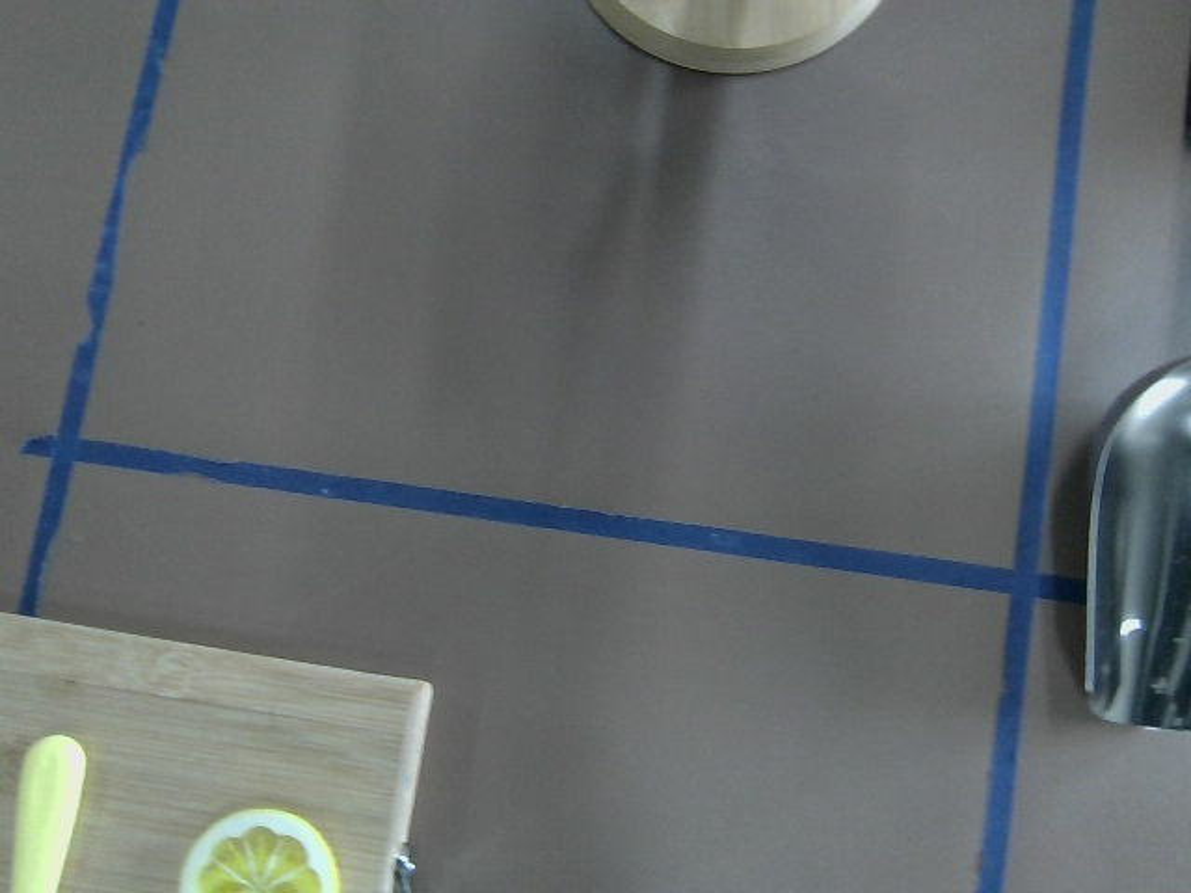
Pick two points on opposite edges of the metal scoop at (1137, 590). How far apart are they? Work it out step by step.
Real span ≈ 13.2 cm
Edges: (1137, 384), (1137, 724)
Apparent span = 724 - 384 = 340 px
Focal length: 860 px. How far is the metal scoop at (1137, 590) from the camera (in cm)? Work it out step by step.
Distance = focal length · real span / apparent span = 860 · 13.2 / 340 = 33.4 cm
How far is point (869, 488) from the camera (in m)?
0.354
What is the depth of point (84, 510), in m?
0.361
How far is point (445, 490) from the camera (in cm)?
35.8
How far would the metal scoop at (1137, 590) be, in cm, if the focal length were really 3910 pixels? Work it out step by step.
Distance = focal length · real span / apparent span = 3910 · 13.2 / 340 = 151.8 cm
